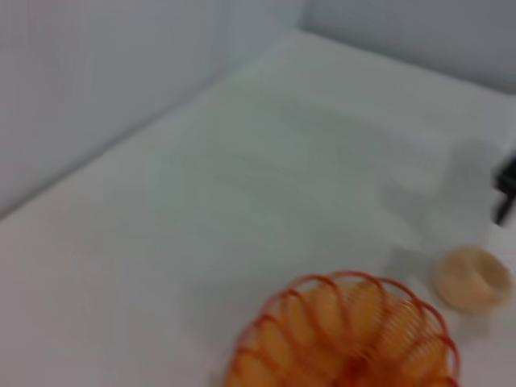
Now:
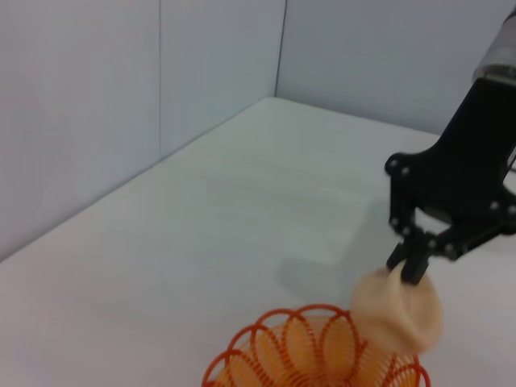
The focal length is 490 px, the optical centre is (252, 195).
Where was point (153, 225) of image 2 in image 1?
[174, 170]
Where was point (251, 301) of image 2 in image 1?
[276, 257]
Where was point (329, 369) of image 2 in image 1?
[356, 334]
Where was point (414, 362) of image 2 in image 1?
[442, 332]
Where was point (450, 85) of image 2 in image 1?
[482, 25]
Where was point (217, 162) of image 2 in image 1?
[236, 100]
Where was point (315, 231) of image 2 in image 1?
[338, 183]
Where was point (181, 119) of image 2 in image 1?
[201, 52]
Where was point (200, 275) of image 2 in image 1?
[224, 226]
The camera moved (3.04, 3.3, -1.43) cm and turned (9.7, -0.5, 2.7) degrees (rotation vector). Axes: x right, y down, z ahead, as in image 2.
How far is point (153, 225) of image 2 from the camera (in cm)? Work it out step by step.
In image 1: (174, 170)
Lens distortion: small
With the camera's turn undone = (174, 170) rotated by (-9.7, 0.5, -2.7) degrees = (179, 257)
Shift in y = 257 - 225 = 32 px
Pixels from centre = 257 - 195 = 62 px
Depth = (focal length * move down - pixels from centre * move ahead) / shift = (490 * 3.3 - 62 * (-1.43)) / 32 = (1617 - (-88.66)) / 32 = 1705.66 / 32 = 53.3 cm
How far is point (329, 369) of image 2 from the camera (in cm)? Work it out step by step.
In image 1: (356, 334)
Lens distortion: small
With the camera's turn undone = (356, 334) rotated by (-9.7, 0.5, -2.7) degrees = (376, 424)
Shift in y = 424 - 369 = 55 px
Pixels from centre = 424 - 195 = 229 px
Depth = (focal length * move down - pixels from centre * move ahead) / shift = (490 * 3.3 - 229 * (-1.43)) / 55 = (1617 - (-327.47)) / 55 = 1944.47 / 55 = 35.4 cm
